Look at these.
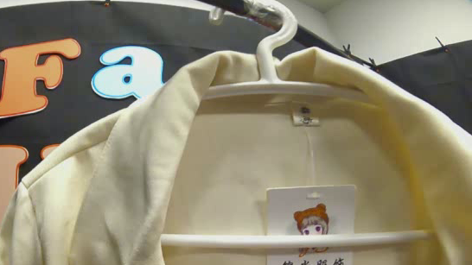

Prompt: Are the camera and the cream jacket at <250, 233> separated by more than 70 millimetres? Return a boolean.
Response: True

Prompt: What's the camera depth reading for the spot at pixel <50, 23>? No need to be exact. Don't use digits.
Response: Seven hundred eighty-one millimetres

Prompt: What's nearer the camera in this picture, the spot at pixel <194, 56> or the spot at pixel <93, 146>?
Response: The spot at pixel <93, 146>

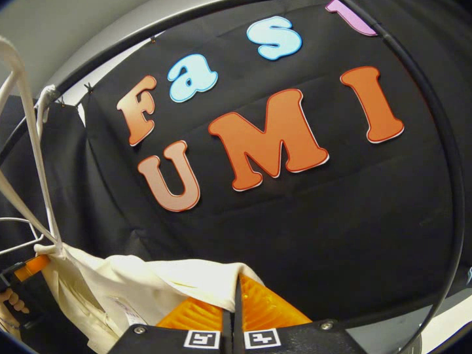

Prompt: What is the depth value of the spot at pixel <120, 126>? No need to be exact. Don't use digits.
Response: One thousand five millimetres

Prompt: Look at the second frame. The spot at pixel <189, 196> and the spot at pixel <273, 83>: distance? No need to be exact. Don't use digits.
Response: Six hundred twenty-nine millimetres

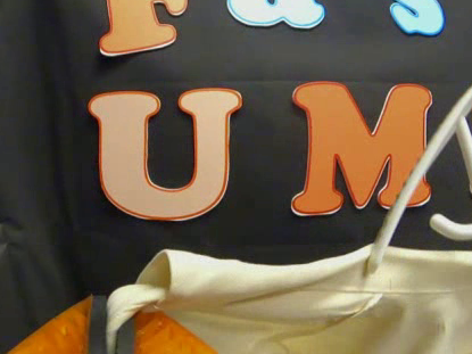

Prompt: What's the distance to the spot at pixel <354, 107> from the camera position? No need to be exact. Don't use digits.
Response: Seven hundred fifty-one millimetres

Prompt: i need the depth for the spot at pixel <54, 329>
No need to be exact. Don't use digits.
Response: One hundred five millimetres

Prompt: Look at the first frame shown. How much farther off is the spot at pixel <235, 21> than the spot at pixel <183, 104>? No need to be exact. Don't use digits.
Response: Nine hundred fifty-eight millimetres

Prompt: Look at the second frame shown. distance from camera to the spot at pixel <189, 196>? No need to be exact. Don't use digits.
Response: Eight hundred ninety-two millimetres

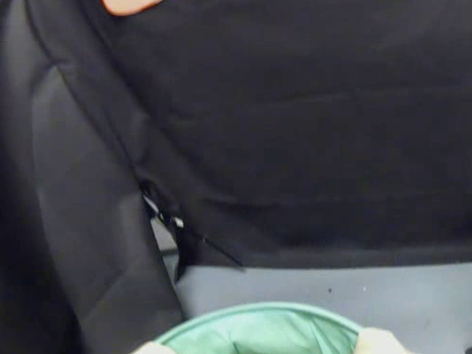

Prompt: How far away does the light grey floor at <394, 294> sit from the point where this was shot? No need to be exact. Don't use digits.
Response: Eight hundred eighty-four millimetres

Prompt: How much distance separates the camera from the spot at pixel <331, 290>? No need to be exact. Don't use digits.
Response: One thousand ten millimetres

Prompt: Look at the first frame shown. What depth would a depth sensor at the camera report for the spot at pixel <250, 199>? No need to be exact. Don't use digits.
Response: One hundred forty-seven millimetres

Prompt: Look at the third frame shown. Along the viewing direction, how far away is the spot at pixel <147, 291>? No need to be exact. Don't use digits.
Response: One hundred thirty-one millimetres

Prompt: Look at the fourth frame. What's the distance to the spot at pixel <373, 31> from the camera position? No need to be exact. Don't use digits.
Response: Six hundred thirty-five millimetres

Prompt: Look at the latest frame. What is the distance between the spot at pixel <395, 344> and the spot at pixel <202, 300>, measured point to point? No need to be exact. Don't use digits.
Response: One thousand fifty-four millimetres

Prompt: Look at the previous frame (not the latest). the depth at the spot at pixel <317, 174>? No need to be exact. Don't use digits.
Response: Seven hundred fifty-six millimetres

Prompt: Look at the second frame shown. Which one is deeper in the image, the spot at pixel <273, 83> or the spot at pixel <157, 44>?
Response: The spot at pixel <157, 44>

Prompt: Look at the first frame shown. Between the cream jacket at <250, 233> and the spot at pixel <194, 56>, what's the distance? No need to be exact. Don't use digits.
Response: Eight hundred sixty-eight millimetres

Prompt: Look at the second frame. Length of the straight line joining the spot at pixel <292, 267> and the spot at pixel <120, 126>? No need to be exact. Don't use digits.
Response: One thousand one hundred ninety-five millimetres

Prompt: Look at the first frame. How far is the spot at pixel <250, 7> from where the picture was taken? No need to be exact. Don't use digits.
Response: One hundred ninety-two millimetres

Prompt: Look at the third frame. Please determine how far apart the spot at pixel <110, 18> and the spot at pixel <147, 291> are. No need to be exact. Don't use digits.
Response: Seven hundred eighty-five millimetres

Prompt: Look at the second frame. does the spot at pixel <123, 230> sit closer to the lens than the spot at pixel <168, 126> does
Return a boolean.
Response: False

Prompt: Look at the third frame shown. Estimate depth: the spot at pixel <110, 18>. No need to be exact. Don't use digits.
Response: Seven hundred twenty millimetres

